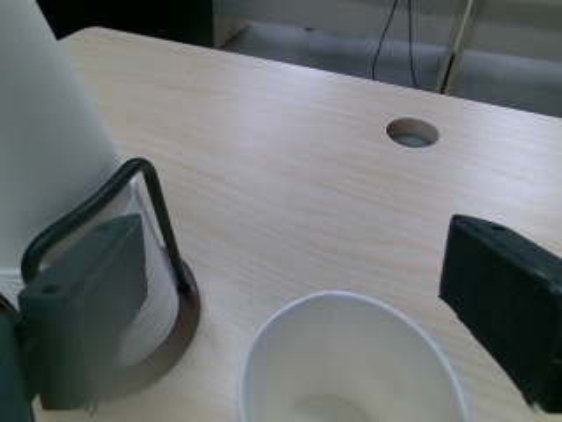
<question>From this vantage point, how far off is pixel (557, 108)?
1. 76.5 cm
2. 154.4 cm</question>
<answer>2.</answer>
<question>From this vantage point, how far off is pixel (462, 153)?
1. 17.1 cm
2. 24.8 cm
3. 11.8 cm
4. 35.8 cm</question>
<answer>4.</answer>
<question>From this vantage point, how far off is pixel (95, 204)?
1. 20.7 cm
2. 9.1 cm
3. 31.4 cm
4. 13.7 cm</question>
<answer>4.</answer>
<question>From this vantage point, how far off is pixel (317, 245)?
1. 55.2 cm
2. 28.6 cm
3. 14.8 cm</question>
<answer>2.</answer>
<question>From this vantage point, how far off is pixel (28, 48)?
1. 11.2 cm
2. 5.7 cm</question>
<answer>1.</answer>
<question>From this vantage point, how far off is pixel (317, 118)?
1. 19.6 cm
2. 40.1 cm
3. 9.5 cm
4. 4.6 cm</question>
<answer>2.</answer>
